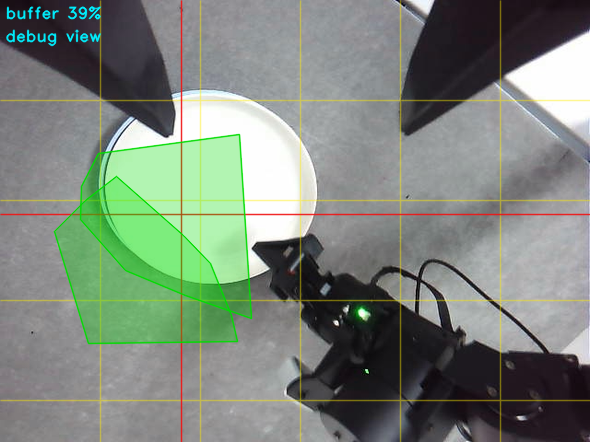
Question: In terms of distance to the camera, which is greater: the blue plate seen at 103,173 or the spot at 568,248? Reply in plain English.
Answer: I'd go with the spot at 568,248.

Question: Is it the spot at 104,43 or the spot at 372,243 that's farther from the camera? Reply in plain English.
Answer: That's the spot at 372,243.

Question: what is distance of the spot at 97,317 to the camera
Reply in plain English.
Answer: The camera is 48.6 cm from the spot at 97,317.

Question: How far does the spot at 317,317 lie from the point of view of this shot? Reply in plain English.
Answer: It's 35.1 cm away.

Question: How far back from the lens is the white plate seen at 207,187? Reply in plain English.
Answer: The depth is 43.3 cm.

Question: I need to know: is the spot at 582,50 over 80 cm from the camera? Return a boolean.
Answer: false

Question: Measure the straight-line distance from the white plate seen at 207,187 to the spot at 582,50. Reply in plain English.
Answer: Roughly 43.0 cm.

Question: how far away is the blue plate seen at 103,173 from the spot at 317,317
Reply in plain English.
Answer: Just about 23.9 cm.

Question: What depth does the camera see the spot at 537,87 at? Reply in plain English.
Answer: It's about 46.1 cm away.

